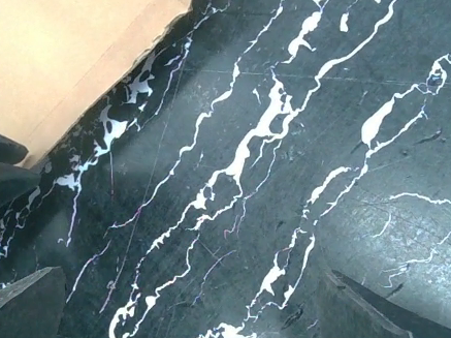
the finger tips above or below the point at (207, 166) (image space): below
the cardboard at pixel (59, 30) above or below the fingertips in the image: above
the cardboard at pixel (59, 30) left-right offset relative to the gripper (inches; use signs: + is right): -4.3
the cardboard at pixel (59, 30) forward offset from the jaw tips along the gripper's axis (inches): 10.4
